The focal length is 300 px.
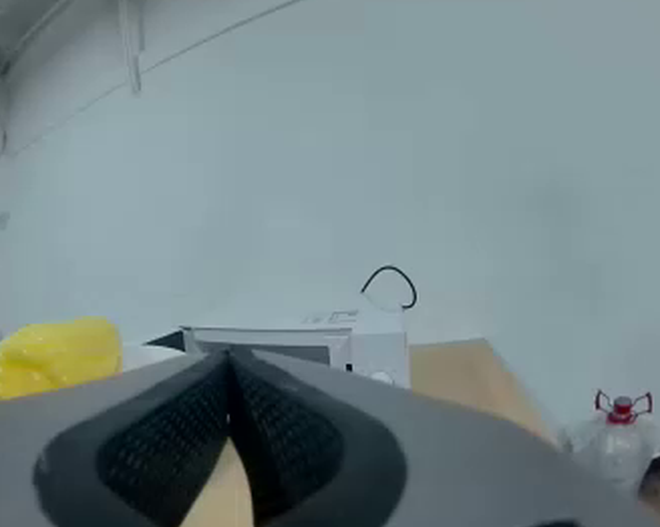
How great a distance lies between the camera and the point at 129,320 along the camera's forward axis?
1.172 m

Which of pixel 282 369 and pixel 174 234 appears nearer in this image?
pixel 282 369

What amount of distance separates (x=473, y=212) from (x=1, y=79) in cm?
328.0

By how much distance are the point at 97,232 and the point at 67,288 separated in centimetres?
41.4

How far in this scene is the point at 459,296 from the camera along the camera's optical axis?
94.5 cm

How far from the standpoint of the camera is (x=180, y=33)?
1.017 meters

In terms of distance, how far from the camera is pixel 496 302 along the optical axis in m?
0.929

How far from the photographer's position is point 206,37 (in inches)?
39.23

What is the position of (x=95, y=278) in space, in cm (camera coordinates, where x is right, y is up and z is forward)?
(-110.9, -12.6, 119.9)

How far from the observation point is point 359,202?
0.964 meters

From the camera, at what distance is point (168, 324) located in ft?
3.725

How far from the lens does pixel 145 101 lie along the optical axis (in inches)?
42.30

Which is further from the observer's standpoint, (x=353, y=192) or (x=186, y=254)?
(x=186, y=254)

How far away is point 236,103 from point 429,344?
1.066m

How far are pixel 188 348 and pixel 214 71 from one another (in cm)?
107.1

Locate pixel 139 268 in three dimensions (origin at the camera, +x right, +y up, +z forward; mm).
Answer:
(-797, -52, 1139)
